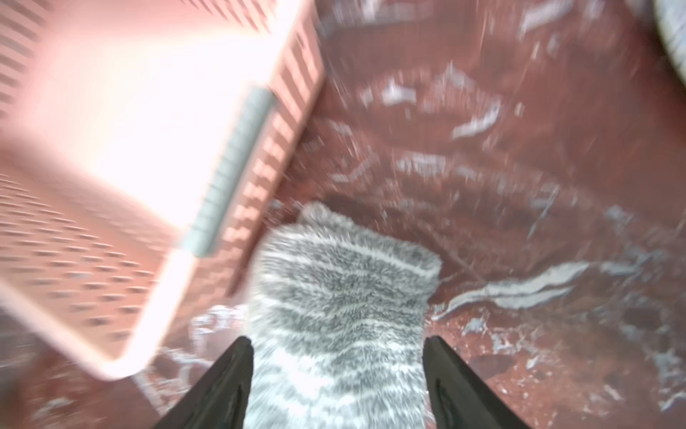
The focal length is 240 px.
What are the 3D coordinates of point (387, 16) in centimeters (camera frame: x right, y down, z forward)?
(4.0, -14.3, 19.0)

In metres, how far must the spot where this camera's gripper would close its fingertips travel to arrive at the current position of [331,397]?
0.077

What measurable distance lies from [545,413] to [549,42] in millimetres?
234

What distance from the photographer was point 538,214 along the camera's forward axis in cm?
16.4

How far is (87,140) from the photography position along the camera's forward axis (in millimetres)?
228

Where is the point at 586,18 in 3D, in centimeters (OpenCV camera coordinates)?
(17.3, -12.5, 16.7)

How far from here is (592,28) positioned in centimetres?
16.6

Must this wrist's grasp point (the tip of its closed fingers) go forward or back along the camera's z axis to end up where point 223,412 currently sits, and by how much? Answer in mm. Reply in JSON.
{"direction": "back", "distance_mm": 21}

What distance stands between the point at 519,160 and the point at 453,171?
0.144 ft

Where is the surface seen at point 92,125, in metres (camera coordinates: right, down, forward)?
(-0.232, -0.076, 0.228)

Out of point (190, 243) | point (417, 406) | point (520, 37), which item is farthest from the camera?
point (520, 37)

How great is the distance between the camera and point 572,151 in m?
0.163

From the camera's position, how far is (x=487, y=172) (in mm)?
171

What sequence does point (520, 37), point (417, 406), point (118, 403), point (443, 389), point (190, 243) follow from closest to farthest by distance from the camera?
1. point (443, 389)
2. point (190, 243)
3. point (417, 406)
4. point (520, 37)
5. point (118, 403)

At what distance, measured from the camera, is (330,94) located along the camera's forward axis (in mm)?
193

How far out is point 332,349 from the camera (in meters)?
0.150

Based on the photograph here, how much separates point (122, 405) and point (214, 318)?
0.366 ft

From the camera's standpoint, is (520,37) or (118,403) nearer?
(520,37)

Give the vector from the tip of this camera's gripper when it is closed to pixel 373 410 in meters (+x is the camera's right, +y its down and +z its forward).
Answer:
(0.022, 0.062, 0.051)

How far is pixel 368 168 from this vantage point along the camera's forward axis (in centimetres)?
18.5

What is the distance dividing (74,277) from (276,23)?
0.628 ft

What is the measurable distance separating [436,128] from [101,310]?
0.800 feet

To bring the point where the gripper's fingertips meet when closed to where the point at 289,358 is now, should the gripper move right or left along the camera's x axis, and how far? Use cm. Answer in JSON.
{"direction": "left", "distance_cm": 3.0}

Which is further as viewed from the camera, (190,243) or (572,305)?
(572,305)

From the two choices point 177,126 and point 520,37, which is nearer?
point 520,37

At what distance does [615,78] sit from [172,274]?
0.959 ft

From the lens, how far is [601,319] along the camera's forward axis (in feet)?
0.506
